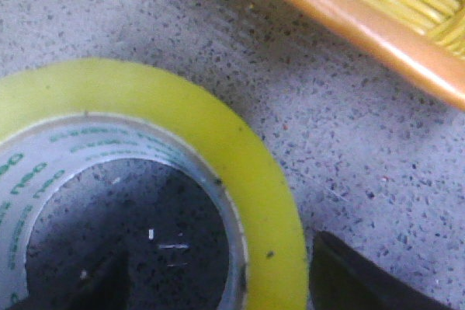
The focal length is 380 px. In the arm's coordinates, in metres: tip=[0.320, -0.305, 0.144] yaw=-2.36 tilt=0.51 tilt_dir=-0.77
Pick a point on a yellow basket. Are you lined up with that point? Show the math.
Yellow basket: pixel (415, 36)
Where the gripper would land: (215, 279)
Gap right in the picture ≈ 0.042 m
Gap up in the picture ≈ 0.060 m
Picture right, in the arm's axes = (cos(yaw), sin(yaw)) = (cos(-2.36), sin(-2.36)) = (-0.710, -0.704)
Picture up, in the arm's axes = (-sin(yaw), cos(yaw)) = (0.704, -0.710)
Move = gap right × picture right + gap up × picture up = 0.042 × (-0.710, -0.704) + 0.060 × (0.704, -0.710) = (0.012, -0.072) m
Target = tip + move = (0.320, -0.305) + (0.012, -0.072) = (0.332, -0.377) m
Length of the move = √(0.012² + (-0.072)²) = 0.073 m
Lined up (within 0.02 m)? 0.073 ≥ 0.02, so no
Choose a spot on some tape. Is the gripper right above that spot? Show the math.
Tape: pixel (50, 122)
Where the gripper would land: (215, 279)
Gap right in the picture ≈ -0.040 m
Gap up in the picture ≈ 0.038 m
Picture right, in the arm's axes = (cos(yaw), sin(yaw)) = (cos(-2.36), sin(-2.36)) = (-0.710, -0.704)
Picture up, in the arm's axes = (-sin(yaw), cos(yaw)) = (0.704, -0.710)
Move = gap right × picture right + gap up × picture up = -0.040 × (-0.710, -0.704) + 0.038 × (0.704, -0.710) = (0.055, 0.001) m
Target = tip + move = (0.320, -0.305) + (0.055, 0.001) = (0.375, -0.304) m
Length of the move = √(0.055² + 0.001²) = 0.055 m
Lined up (within 0.02 m)? 0.055 ≥ 0.02, so no
